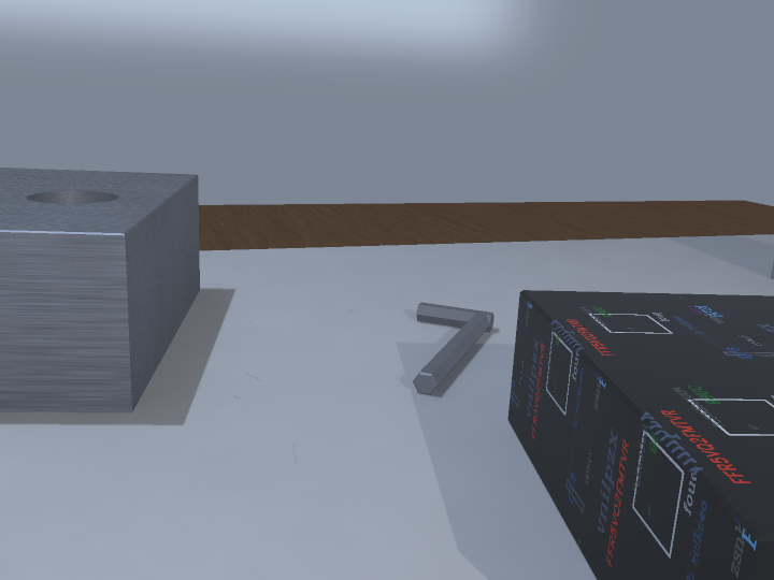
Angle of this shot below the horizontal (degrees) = 15
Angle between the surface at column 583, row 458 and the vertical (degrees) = 0
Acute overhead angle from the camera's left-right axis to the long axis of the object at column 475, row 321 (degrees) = 70
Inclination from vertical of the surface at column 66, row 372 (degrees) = 0
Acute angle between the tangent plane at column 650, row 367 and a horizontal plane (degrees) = 0
